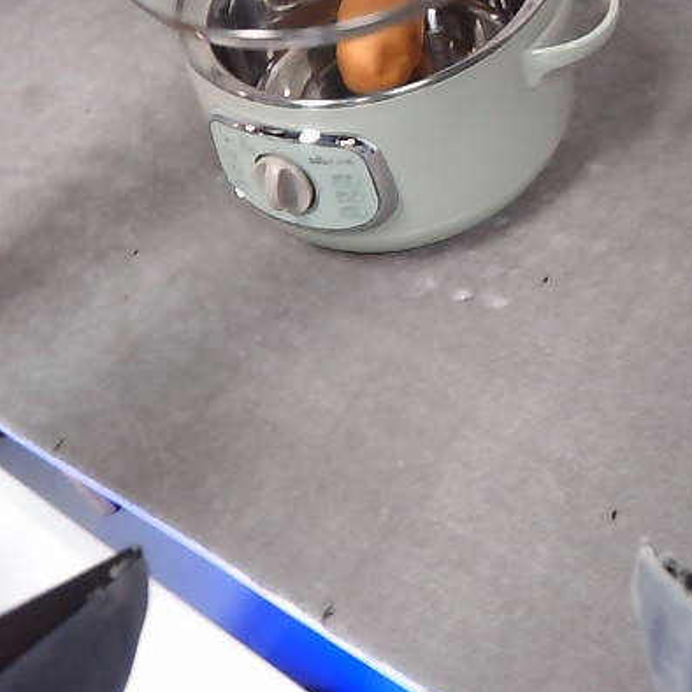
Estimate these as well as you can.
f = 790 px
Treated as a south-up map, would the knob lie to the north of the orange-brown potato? yes
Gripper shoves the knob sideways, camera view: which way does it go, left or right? left
